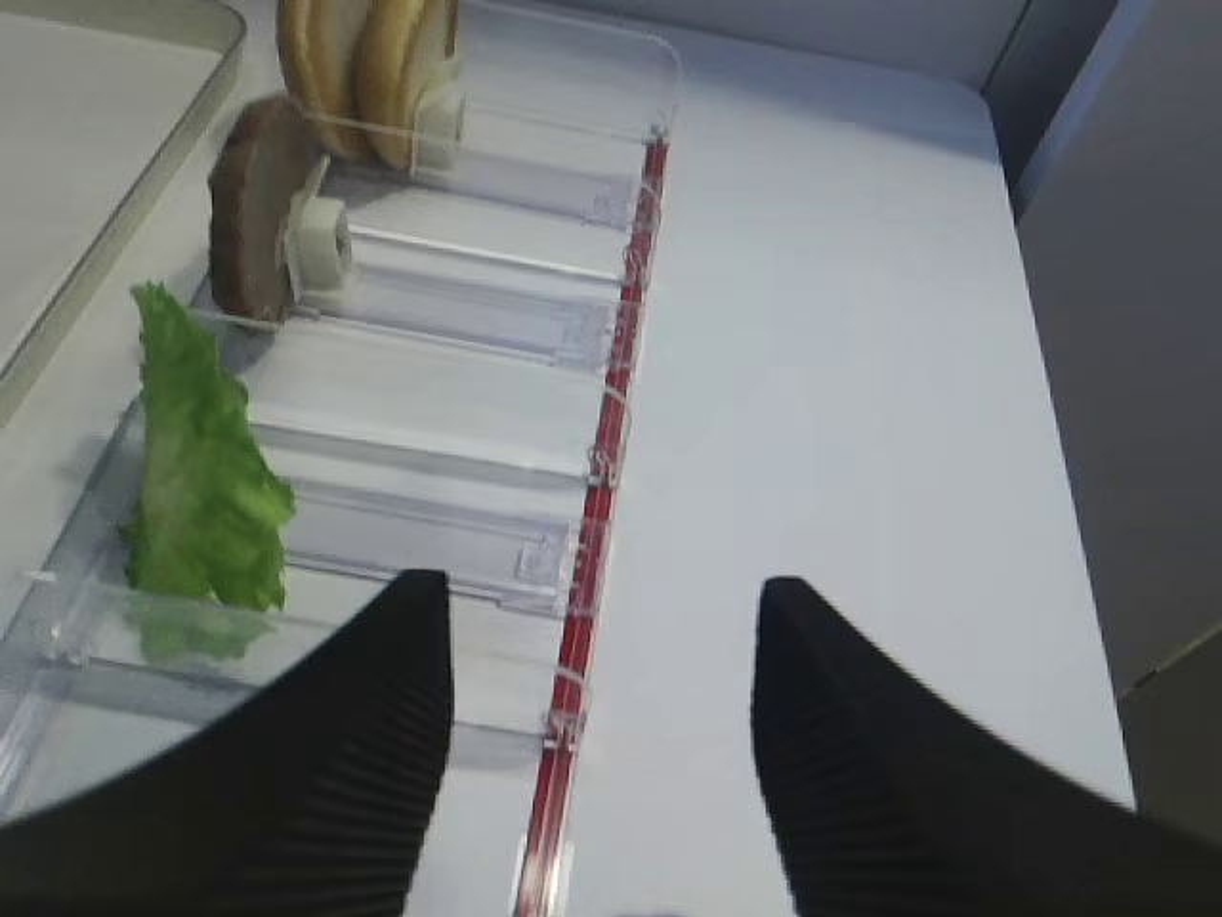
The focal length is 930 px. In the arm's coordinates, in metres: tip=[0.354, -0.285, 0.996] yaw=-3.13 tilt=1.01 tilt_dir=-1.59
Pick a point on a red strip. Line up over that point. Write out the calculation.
Red strip: at (558, 765)
Where the gripper would land: (572, 905)
Error right in the picture ≈ -0.006 m
Error up in the picture ≈ 0.040 m
Picture right, in the arm's axes = (cos(yaw), sin(yaw)) = (cos(-3.13), sin(-3.13)) = (-1.000, -0.012)
Picture up, in the arm's axes = (-sin(yaw), cos(yaw)) = (0.012, -1.000)
Move = error right * picture right + error up * picture up = -0.006 * (-1.000, -0.012) + 0.040 * (0.012, -1.000) = (0.006, -0.040) m
Goal = tip + move = (0.354, -0.285) + (0.006, -0.040) = (0.360, -0.325) m
Distance to move = sqrt(0.006^2 + (-0.040)^2) = 0.040 m
Already lined up (within 0.02 m)? 0.040 >= 0.02, so no
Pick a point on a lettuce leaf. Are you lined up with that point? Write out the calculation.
Lettuce leaf: at (214, 507)
Where the gripper would land: (572, 905)
Error right in the picture ≈ -0.109 m
Error up in the picture ≈ 0.091 m
Picture right, in the arm's axes = (cos(yaw), sin(yaw)) = (cos(-3.13), sin(-3.13)) = (-1.000, -0.012)
Picture up, in the arm's axes = (-sin(yaw), cos(yaw)) = (0.012, -1.000)
Move = error right * picture right + error up * picture up = -0.109 * (-1.000, -0.012) + 0.091 * (0.012, -1.000) = (0.110, -0.090) m
Goal = tip + move = (0.354, -0.285) + (0.110, -0.090) = (0.464, -0.375) m
Distance to move = sqrt(0.110^2 + (-0.090)^2) = 0.142 m
Lined up (within 0.02 m)? 0.142 >= 0.02, so no
